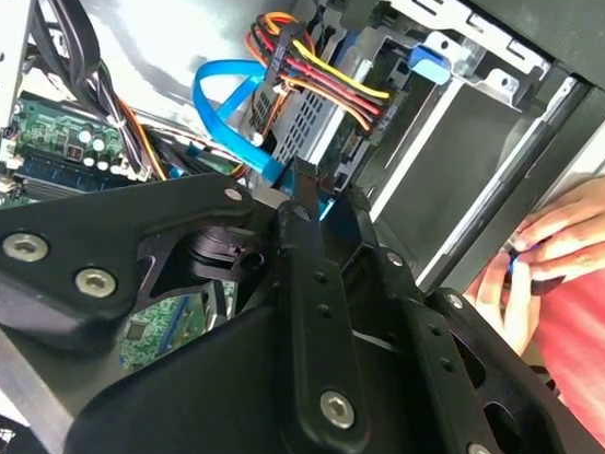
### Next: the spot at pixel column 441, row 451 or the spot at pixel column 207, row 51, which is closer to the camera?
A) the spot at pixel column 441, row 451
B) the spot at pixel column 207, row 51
A) the spot at pixel column 441, row 451

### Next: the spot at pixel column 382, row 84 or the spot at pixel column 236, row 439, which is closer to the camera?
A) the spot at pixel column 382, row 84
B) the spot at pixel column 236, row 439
B) the spot at pixel column 236, row 439

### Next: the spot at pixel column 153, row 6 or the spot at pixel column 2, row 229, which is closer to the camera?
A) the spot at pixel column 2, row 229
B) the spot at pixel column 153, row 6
A) the spot at pixel column 2, row 229

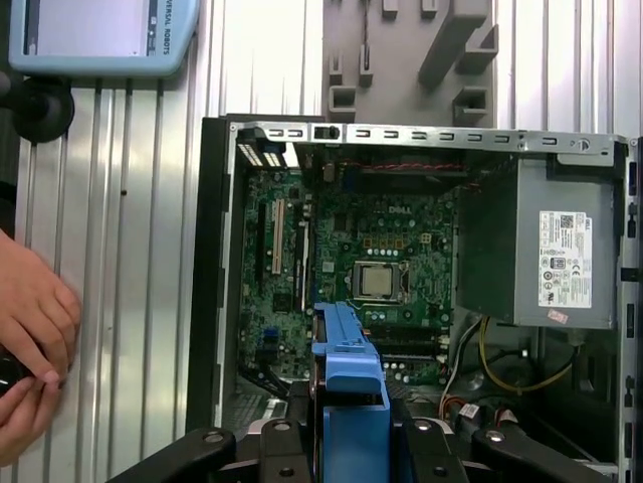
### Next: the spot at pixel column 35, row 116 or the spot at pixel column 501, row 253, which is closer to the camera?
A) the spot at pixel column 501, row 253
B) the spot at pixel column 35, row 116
A) the spot at pixel column 501, row 253

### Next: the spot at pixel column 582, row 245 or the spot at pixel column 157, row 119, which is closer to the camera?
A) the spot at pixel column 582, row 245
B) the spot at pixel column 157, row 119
A) the spot at pixel column 582, row 245

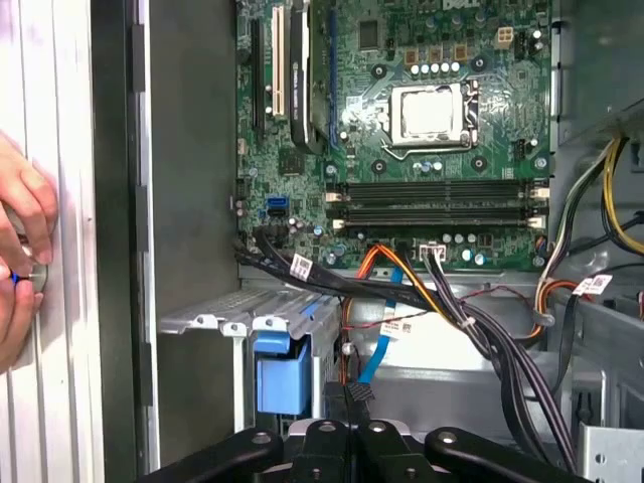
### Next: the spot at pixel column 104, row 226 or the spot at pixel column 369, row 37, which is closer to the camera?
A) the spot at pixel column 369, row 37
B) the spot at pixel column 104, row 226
B) the spot at pixel column 104, row 226

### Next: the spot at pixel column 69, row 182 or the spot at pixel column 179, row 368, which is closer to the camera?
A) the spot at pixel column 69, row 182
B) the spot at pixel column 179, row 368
B) the spot at pixel column 179, row 368

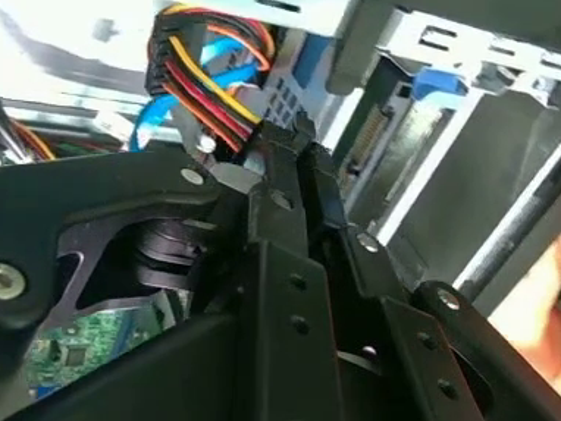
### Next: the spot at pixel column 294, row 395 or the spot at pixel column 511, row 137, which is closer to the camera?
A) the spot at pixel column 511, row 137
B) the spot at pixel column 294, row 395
B) the spot at pixel column 294, row 395

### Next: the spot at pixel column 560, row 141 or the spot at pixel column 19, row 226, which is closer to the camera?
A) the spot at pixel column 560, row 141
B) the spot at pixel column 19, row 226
B) the spot at pixel column 19, row 226

